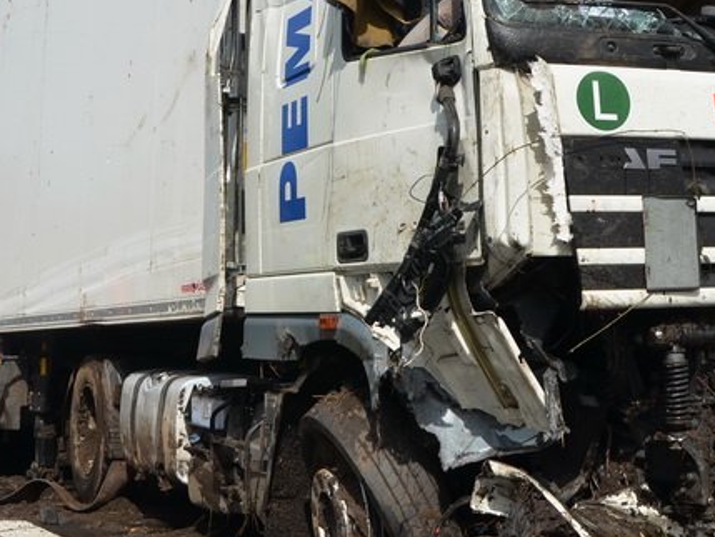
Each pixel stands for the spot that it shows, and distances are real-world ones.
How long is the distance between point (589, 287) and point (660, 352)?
37 centimetres

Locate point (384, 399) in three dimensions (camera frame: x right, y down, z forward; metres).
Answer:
(0.09, 0.47, 4.88)

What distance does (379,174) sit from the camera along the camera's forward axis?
4786 mm

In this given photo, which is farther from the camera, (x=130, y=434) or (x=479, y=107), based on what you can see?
(x=130, y=434)

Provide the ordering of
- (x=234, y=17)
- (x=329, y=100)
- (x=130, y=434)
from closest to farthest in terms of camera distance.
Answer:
1. (x=329, y=100)
2. (x=234, y=17)
3. (x=130, y=434)

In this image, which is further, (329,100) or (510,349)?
(329,100)

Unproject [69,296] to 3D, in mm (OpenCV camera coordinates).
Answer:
(-1786, 171, 8234)

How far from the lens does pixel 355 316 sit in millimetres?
4923

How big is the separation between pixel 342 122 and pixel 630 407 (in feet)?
4.93

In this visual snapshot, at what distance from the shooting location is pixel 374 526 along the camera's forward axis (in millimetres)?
4831

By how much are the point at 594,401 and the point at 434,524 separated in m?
0.68

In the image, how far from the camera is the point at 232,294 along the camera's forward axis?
6063 millimetres

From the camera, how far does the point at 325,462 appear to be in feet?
17.4

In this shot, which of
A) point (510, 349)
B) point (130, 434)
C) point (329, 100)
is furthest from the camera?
point (130, 434)

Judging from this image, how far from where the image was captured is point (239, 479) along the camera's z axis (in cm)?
620

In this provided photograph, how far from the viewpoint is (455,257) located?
429 centimetres

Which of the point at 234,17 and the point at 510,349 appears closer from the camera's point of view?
the point at 510,349

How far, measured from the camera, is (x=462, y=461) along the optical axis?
444 centimetres

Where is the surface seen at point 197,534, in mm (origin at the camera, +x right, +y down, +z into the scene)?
(-850, 1403, 7146)

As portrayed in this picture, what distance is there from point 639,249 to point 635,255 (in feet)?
0.08

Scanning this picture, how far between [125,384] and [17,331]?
6.37 ft

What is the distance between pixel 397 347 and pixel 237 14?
2.18m

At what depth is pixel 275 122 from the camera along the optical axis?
5.66 meters
